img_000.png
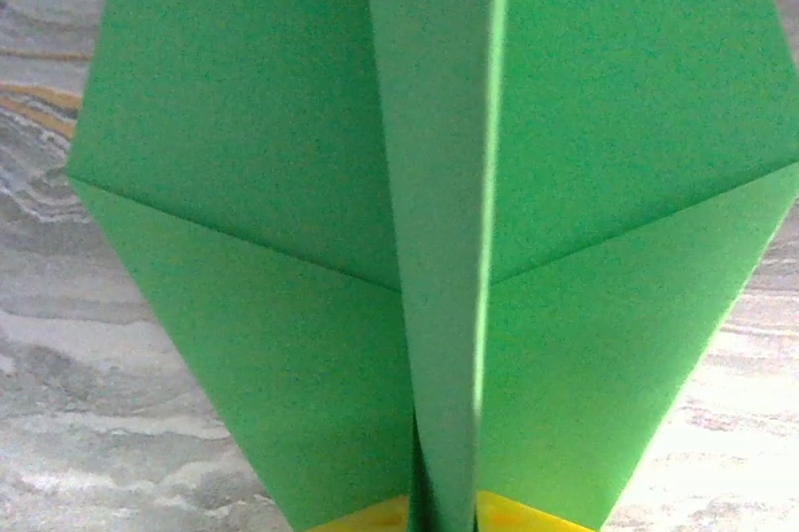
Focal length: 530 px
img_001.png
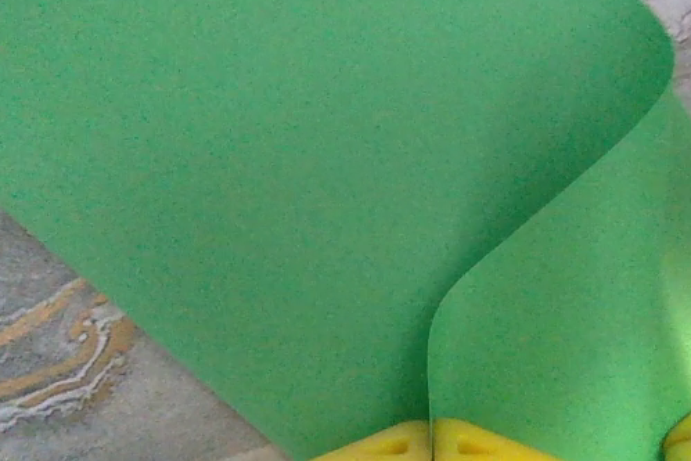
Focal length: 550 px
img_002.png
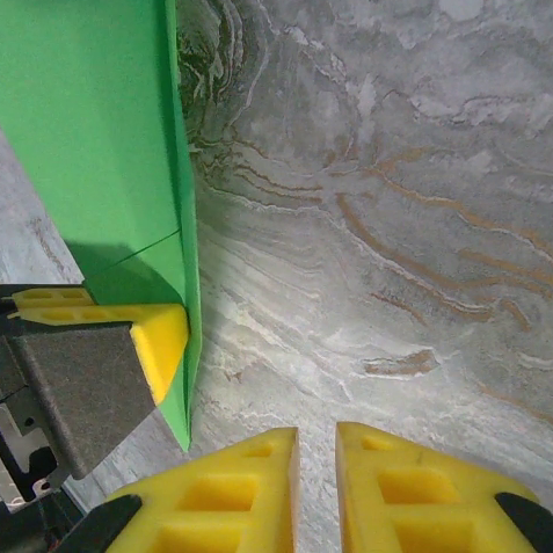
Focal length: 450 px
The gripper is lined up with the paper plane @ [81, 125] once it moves three inches left and two inches up.
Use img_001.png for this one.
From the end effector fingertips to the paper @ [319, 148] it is two inches.
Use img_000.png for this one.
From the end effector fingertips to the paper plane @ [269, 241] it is two inches.
